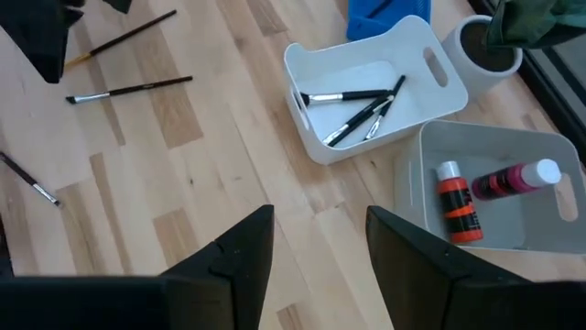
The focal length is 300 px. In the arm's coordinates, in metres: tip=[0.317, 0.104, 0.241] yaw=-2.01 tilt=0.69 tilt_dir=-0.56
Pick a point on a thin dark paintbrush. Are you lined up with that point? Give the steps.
Thin dark paintbrush: at (16, 169)
Where the gripper would land if lowered vertically: (279, 251)
Offset right in the picture: about -0.303 m
Offset up in the picture: about 0.084 m
Picture right, in the arm's axes = (cos(yaw), sin(yaw)) = (cos(-2.01), sin(-2.01)) = (-0.425, -0.905)
Picture up, in the arm's axes = (-sin(yaw), cos(yaw)) = (0.905, -0.425)
Move = offset right * picture right + offset up * picture up = -0.303 * (-0.425, -0.905) + 0.084 * (0.905, -0.425) = (0.205, 0.239) m
Target = tip + move = (0.317, 0.104) + (0.205, 0.239) = (0.522, 0.343) m
Distance to move = sqrt(0.205^2 + 0.239^2) = 0.315 m
Lined up (within 0.02 m)? 0.315 >= 0.02, so no
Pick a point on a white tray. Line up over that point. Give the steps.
White tray: at (363, 64)
Where the gripper would land if lowered vertically: (279, 251)
Offset right in the picture: about 0.115 m
Offset up in the picture: about 0.263 m
Picture right, in the arm's axes = (cos(yaw), sin(yaw)) = (cos(-2.01), sin(-2.01)) = (-0.425, -0.905)
Picture up, in the arm's axes = (-sin(yaw), cos(yaw)) = (0.905, -0.425)
Move = offset right * picture right + offset up * picture up = 0.115 * (-0.425, -0.905) + 0.263 * (0.905, -0.425) = (0.189, -0.216) m
Target = tip + move = (0.317, 0.104) + (0.189, -0.216) = (0.506, -0.112) m
Distance to move = sqrt(0.189^2 + (-0.216)^2) = 0.287 m
Lined up already (within 0.02 m)? 0.287 >= 0.02, so no
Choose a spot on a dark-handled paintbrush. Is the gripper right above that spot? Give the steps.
Dark-handled paintbrush: at (80, 99)
Where the gripper would land if lowered vertically: (279, 251)
Offset right in the picture: about -0.256 m
Offset up in the picture: about 0.178 m
Picture right, in the arm's axes = (cos(yaw), sin(yaw)) = (cos(-2.01), sin(-2.01)) = (-0.425, -0.905)
Picture up, in the arm's axes = (-sin(yaw), cos(yaw)) = (0.905, -0.425)
Move = offset right * picture right + offset up * picture up = -0.256 * (-0.425, -0.905) + 0.178 * (0.905, -0.425) = (0.270, 0.156) m
Target = tip + move = (0.317, 0.104) + (0.270, 0.156) = (0.587, 0.260) m
Distance to move = sqrt(0.270^2 + 0.156^2) = 0.312 m
Lined up (within 0.02 m)? 0.312 >= 0.02, so no
